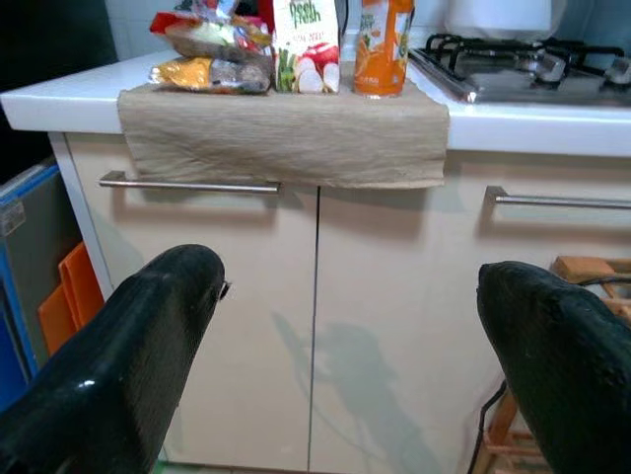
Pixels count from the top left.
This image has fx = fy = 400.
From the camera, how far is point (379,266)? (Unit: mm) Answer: 519 mm
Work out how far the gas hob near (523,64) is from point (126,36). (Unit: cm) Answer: 84.4 cm
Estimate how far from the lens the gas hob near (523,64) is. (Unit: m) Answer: 0.567 m
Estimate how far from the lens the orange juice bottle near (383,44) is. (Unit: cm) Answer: 42.3 cm
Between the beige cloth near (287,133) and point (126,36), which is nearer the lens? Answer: the beige cloth near (287,133)
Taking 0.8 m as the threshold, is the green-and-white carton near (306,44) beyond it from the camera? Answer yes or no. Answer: no
